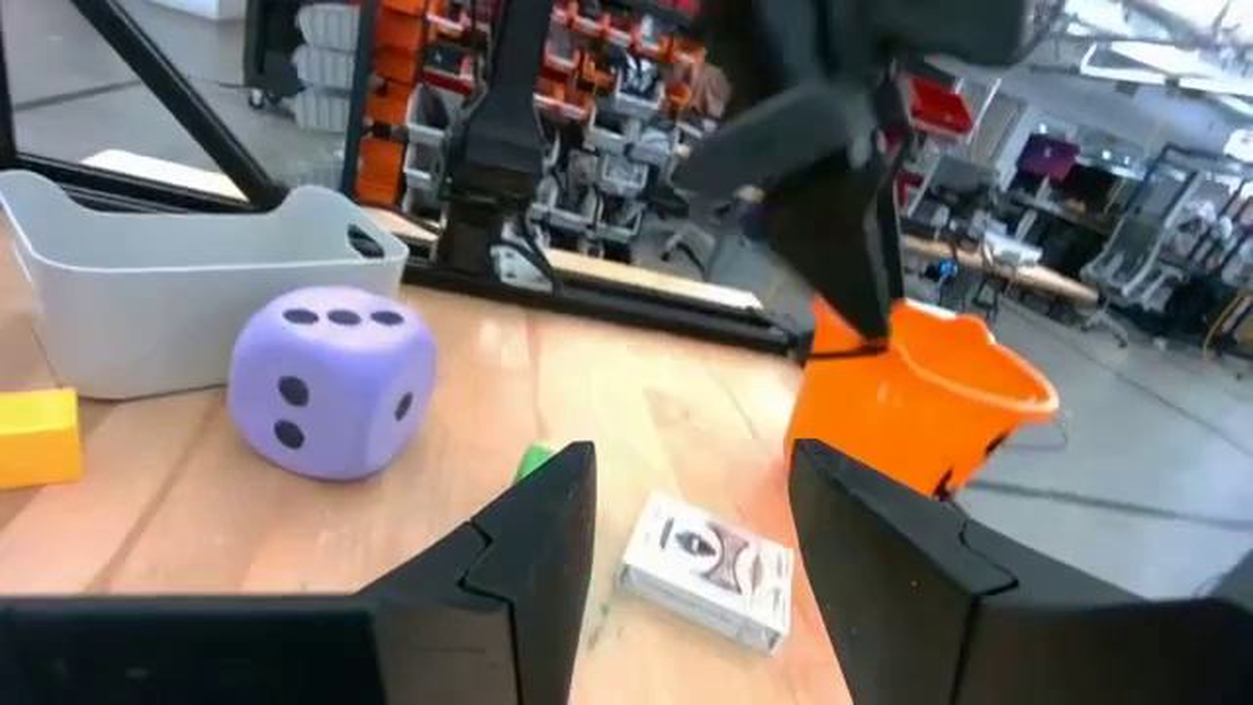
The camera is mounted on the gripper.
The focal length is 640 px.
the black-and-white printed card box len (millimeters)	91
